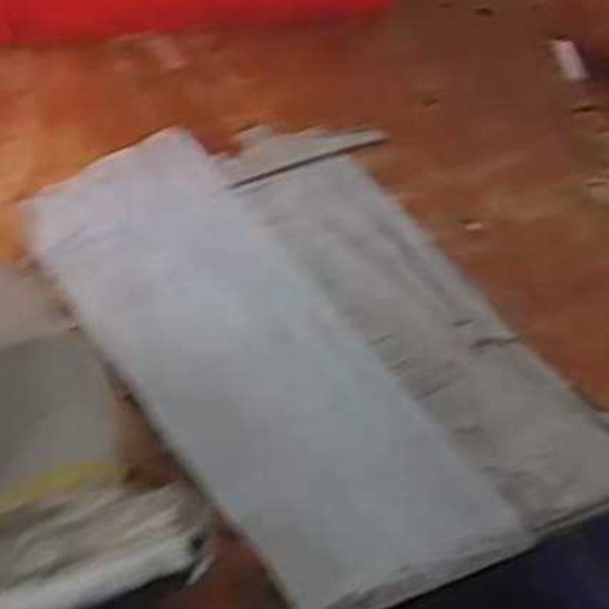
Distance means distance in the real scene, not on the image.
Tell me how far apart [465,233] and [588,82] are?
17.1cm

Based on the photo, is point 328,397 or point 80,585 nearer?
point 80,585

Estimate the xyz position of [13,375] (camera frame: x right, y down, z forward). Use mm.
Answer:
(-115, 29, 411)

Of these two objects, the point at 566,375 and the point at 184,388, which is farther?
the point at 566,375

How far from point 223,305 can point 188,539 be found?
21.2 centimetres

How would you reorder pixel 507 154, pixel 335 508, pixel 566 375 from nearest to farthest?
pixel 335 508 < pixel 566 375 < pixel 507 154

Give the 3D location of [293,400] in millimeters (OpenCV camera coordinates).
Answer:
(-7, 49, 555)

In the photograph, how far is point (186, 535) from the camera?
0.37 meters

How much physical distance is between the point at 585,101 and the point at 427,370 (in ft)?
0.83

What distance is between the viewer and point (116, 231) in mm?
578

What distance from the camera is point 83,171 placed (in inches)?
24.00

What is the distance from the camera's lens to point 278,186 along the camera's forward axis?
2.050ft

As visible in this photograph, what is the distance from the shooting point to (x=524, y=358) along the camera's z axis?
0.60 meters

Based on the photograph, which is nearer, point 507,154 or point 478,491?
point 478,491

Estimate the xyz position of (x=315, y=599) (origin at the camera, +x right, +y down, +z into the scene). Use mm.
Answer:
(4, 135, 506)

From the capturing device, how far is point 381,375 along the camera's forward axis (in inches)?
22.71

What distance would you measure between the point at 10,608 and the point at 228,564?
163 millimetres

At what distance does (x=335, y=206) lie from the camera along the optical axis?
0.62 m

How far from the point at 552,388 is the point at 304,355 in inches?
5.35

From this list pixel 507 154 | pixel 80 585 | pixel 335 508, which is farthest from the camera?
pixel 507 154

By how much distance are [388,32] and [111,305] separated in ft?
0.84

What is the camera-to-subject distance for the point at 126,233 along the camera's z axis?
0.58 m

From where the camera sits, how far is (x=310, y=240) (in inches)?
24.14
